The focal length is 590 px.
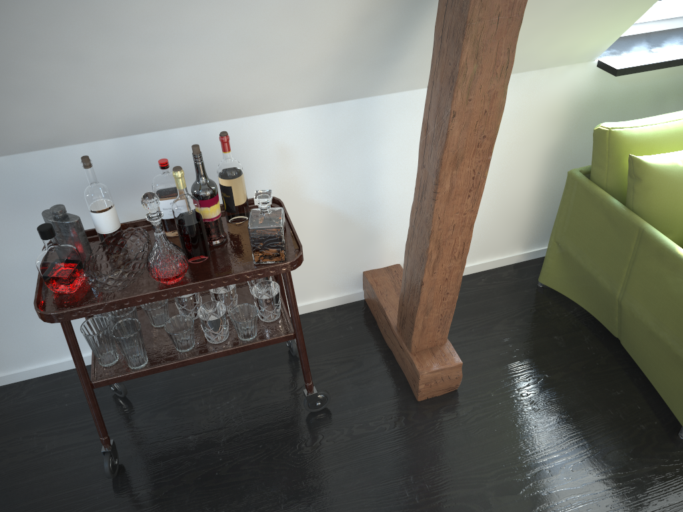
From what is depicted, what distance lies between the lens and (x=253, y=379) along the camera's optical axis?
233 centimetres

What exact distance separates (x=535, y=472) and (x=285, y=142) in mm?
1420

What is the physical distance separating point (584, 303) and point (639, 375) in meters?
0.36

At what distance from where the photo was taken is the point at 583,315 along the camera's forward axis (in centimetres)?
255

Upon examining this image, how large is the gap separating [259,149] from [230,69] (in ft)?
1.41

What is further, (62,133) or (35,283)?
(35,283)

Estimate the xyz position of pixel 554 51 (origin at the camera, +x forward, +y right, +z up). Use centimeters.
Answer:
(214, 77, 74)

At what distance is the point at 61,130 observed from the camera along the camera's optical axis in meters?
1.80

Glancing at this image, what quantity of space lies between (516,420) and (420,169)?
102 cm

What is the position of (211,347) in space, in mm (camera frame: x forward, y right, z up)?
(1922, -422, -298)

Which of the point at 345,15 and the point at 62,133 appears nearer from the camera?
the point at 345,15

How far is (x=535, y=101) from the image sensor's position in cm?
235

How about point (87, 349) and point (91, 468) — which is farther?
point (87, 349)

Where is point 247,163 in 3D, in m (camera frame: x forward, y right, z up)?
(2.13, -0.34, 0.33)

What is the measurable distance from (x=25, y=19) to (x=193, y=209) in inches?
23.8

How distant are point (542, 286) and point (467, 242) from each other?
1015 millimetres

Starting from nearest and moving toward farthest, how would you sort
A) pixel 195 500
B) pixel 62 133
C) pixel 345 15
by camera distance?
1. pixel 345 15
2. pixel 62 133
3. pixel 195 500

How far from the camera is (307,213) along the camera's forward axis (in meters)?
2.33

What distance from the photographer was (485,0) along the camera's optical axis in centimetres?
127

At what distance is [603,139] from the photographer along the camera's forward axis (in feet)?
7.09

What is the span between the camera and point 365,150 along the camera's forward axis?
2.24 m

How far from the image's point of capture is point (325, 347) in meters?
2.46

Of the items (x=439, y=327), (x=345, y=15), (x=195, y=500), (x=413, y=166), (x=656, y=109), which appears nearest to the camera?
(x=345, y=15)
